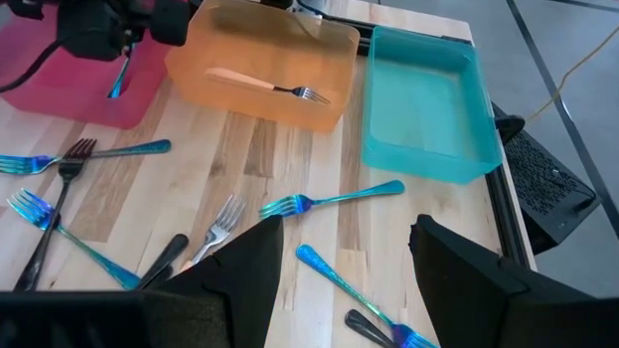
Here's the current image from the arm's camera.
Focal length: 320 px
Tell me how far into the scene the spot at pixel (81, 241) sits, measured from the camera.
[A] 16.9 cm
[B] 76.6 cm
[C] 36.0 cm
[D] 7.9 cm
C

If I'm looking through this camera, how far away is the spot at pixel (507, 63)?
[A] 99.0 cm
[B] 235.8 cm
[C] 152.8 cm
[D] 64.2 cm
B

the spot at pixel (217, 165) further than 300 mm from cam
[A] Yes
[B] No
A

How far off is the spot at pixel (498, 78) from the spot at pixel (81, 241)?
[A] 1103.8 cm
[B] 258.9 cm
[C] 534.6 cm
B

